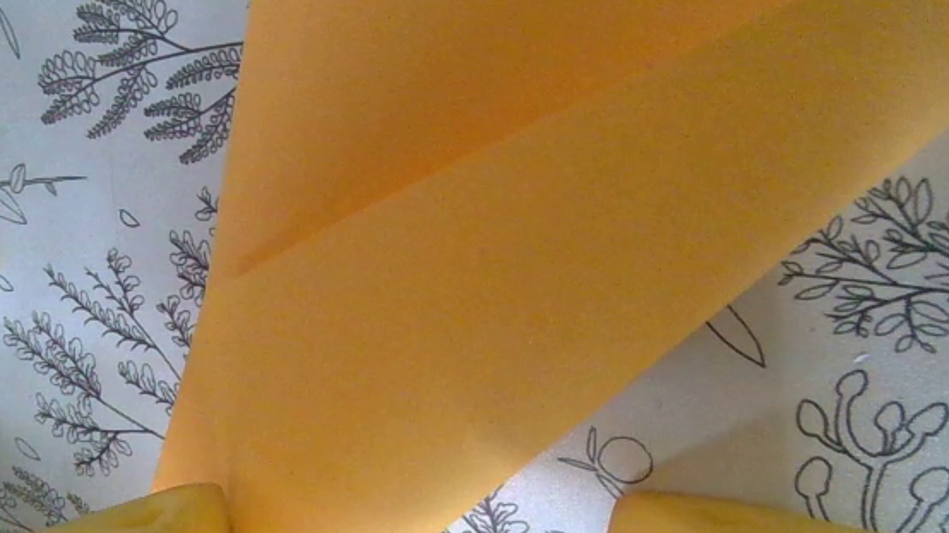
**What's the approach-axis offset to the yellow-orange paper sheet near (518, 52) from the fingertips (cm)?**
0.9 centimeters.

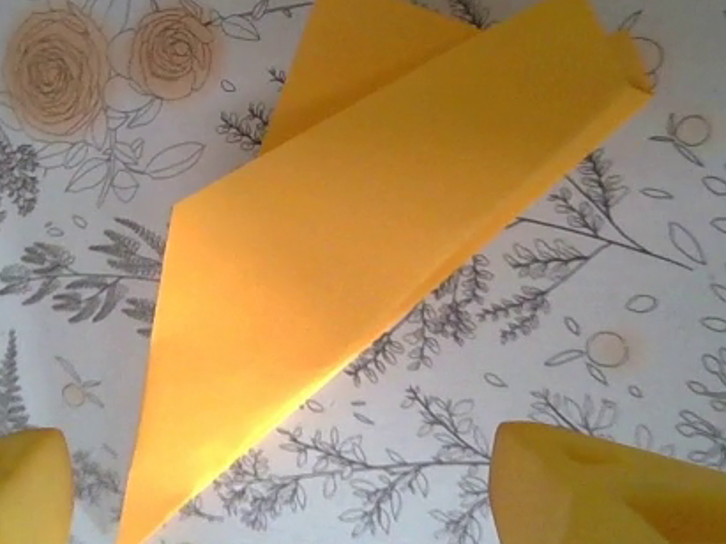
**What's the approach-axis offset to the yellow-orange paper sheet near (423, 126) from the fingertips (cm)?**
6.7 centimeters.

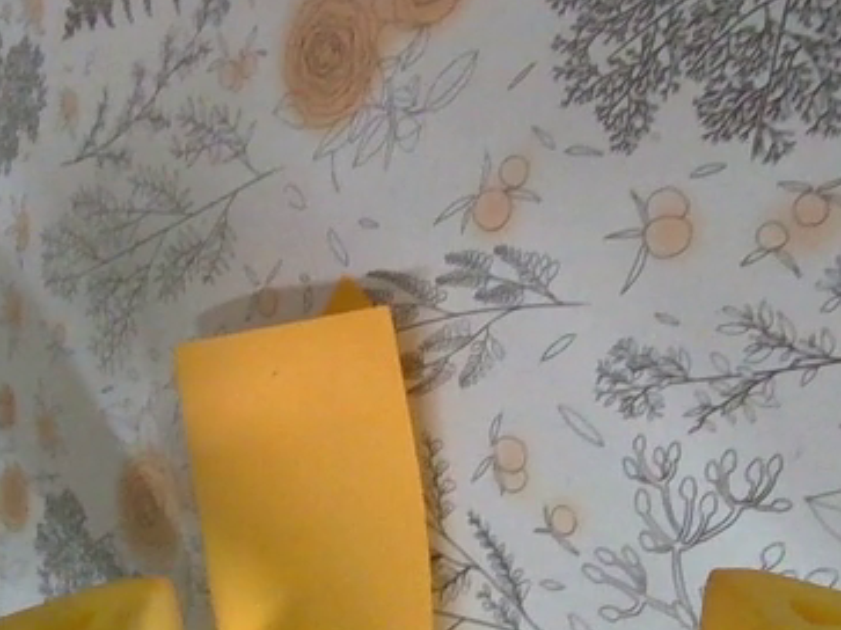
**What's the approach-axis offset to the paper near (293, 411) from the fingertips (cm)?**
14.7 centimeters.

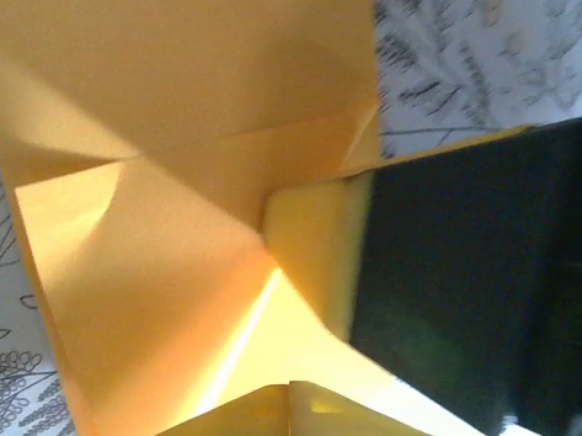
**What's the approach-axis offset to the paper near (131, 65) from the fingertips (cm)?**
3.7 centimeters.

